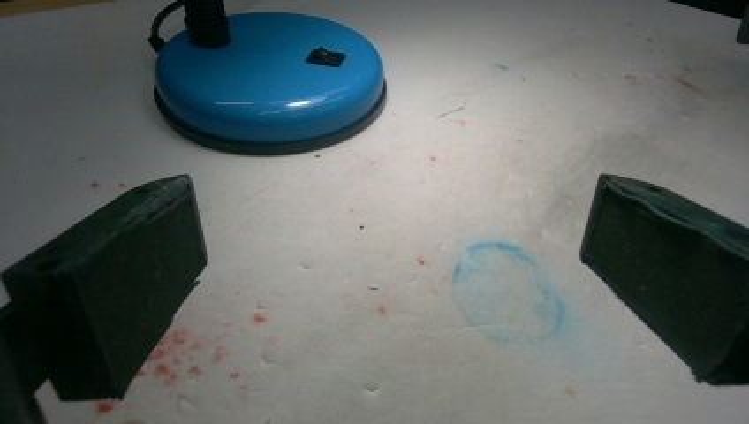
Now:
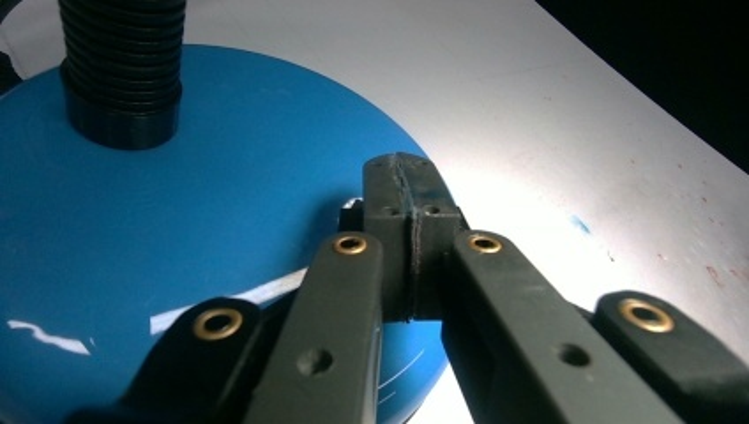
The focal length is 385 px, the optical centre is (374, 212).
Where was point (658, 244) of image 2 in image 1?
[576, 69]
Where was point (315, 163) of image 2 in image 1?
[295, 43]
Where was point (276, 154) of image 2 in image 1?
[276, 43]
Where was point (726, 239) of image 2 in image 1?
[662, 60]
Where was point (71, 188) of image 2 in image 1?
[196, 60]
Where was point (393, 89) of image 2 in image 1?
[359, 24]
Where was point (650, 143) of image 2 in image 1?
[600, 15]
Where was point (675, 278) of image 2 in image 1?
[585, 84]
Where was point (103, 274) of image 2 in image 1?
[211, 78]
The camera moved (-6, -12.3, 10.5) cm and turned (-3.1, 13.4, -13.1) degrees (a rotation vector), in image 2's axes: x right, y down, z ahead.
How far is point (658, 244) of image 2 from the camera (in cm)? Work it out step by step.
Same point in image 1: (576, 69)
Lens distortion: small
Without the rotation = (576, 69) rotated by (3.1, -13.4, 13.1) degrees = (501, 96)
Disparity in x = 501 − 658 = -157 px
Pixels from centre = 501 − 374 = 127 px
Depth = (focal length × move right − pixels from centre × move ahead) / disparity = (385 × (-6) − 127 × 10.5) / (-157) = (-2310 − 1333.5) / (-157) = -3643.5 / (-157) = 23.2 cm
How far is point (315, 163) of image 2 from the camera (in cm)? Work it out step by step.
Same point in image 1: (295, 43)
Lens distortion: small
Without the rotation = (295, 43) rotated by (3.1, -13.4, 13.1) degrees = (240, -21)
Disparity in y = -21 − 163 = -184 px
Pixels from centre = -21 − 212 = -233 px
Depth = (focal length × move down − pixels from centre × move ahead) / disparity = (385 × (-12.3) − (-233) × 10.5) / (-184) = (-4735.5 − (-2446.5)) / (-184) = -2289 / (-184) = 12.4 cm
